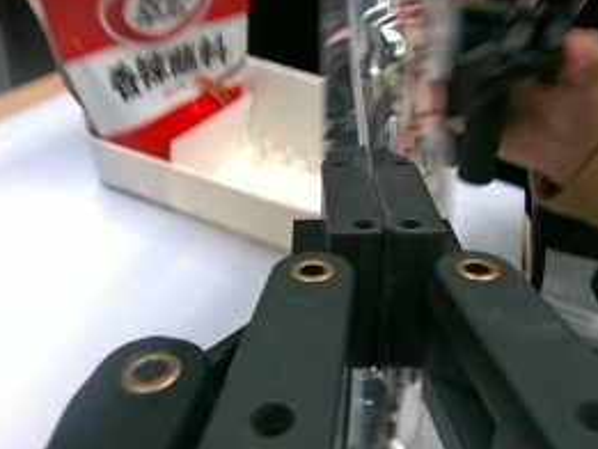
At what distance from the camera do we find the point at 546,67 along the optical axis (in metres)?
0.232

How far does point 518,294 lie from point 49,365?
29.2cm

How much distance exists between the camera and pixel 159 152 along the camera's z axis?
16.29 inches

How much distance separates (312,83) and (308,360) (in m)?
0.412

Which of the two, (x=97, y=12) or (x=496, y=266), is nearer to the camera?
(x=496, y=266)

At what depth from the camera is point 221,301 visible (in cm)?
34.9

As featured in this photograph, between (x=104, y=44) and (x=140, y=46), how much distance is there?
0.091ft

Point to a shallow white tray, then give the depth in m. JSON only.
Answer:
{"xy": [225, 166], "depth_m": 0.470}

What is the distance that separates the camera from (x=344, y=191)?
0.331 ft

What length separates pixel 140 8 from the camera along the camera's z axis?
364mm

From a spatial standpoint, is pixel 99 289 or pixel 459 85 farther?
pixel 99 289

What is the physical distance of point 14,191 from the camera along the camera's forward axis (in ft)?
1.364

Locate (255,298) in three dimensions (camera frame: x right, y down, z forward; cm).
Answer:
(-3.0, 5.2, 35.4)

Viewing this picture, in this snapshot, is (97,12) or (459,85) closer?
(459,85)

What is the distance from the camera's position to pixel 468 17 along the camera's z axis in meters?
0.264

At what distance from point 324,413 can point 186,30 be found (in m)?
0.398

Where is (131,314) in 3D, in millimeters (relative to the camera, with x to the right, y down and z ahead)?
(-108, 59, 330)

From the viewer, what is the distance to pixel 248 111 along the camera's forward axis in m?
0.476
